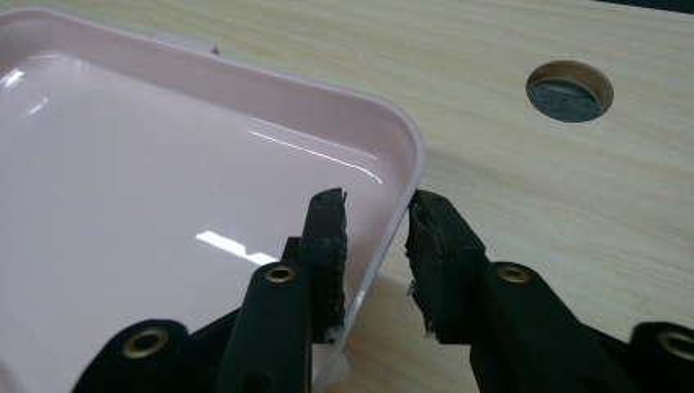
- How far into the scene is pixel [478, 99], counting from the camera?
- 22.9 centimetres.
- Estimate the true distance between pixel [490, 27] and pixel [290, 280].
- 25.9 centimetres.
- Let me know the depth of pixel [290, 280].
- 6.9 centimetres.
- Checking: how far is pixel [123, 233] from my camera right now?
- 16.9 centimetres.
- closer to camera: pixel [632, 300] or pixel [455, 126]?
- Pixel [632, 300].
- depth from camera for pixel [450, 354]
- 17.0 centimetres.
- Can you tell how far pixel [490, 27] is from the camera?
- 25.4 centimetres.
